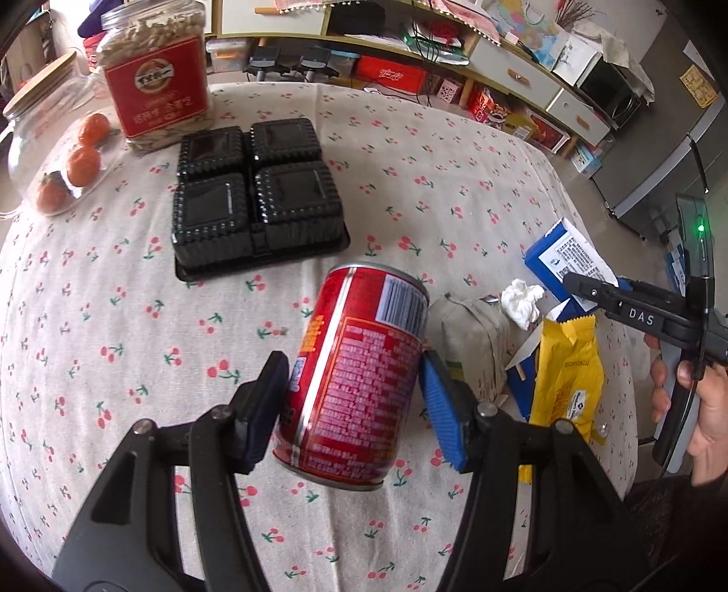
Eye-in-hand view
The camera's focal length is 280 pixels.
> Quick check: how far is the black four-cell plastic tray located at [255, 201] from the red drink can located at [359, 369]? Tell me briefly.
0.112 metres or so.
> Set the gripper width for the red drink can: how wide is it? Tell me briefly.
Around 0.044 metres, I'd say.
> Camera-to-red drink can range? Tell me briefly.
Estimated at 0.091 metres.
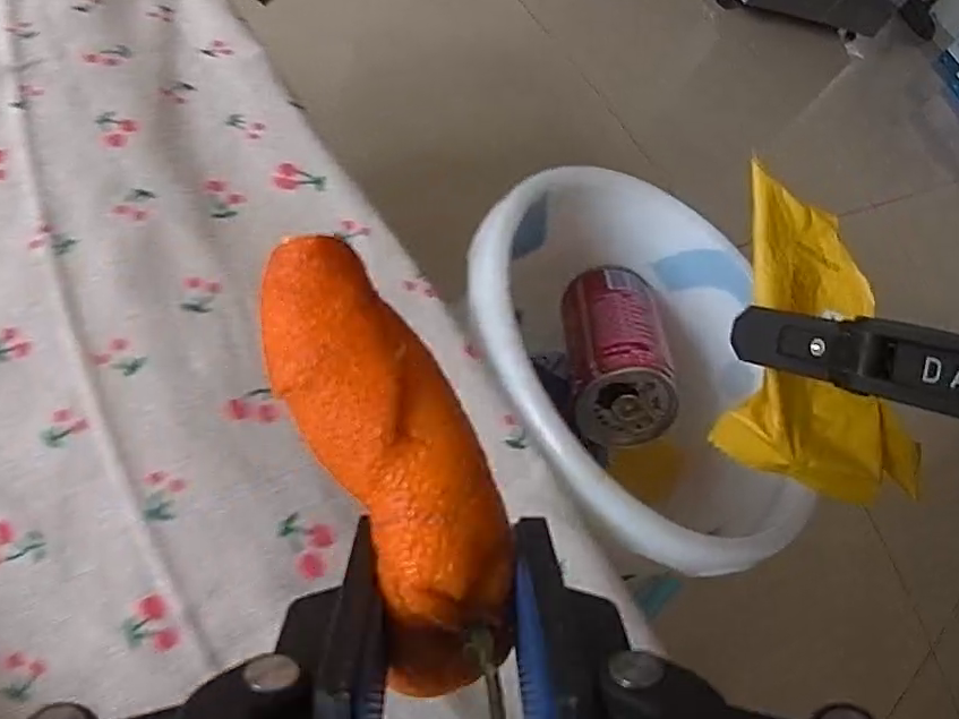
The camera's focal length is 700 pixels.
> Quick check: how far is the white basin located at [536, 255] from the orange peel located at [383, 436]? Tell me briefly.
0.264 metres or so.
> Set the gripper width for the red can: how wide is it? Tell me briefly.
Around 0.047 metres, I'd say.
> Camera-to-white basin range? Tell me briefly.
Estimated at 0.345 metres.
